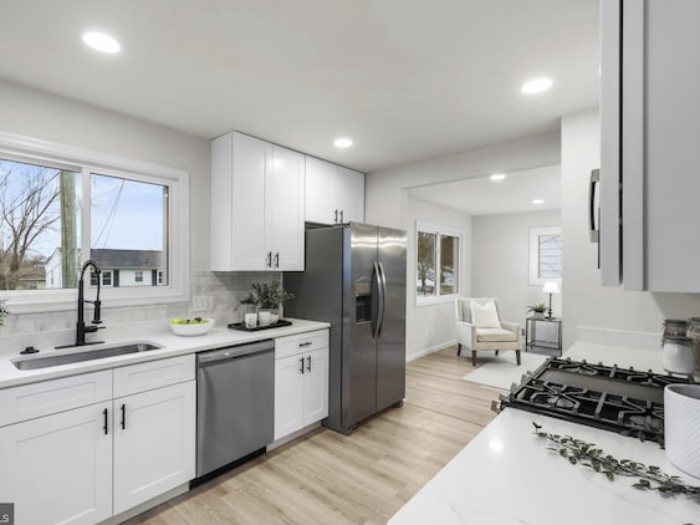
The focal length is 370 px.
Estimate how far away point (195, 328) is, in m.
2.643
